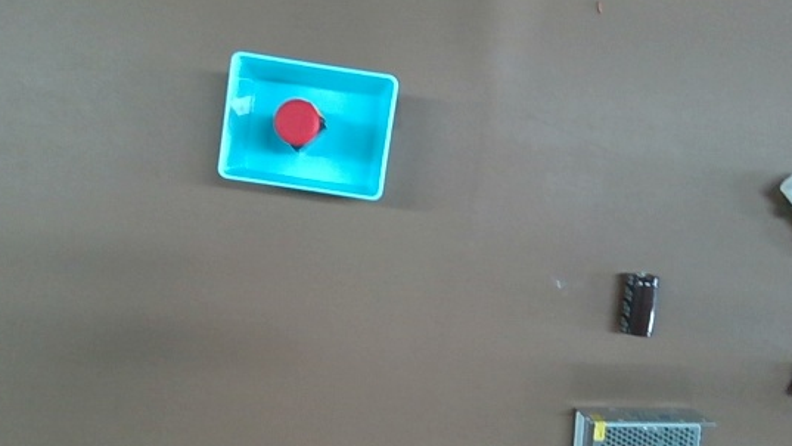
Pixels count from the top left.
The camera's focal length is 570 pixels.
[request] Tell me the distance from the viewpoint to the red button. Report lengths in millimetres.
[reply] 484 millimetres
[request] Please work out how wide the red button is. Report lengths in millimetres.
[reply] 38 millimetres
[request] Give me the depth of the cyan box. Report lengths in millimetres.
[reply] 563 millimetres
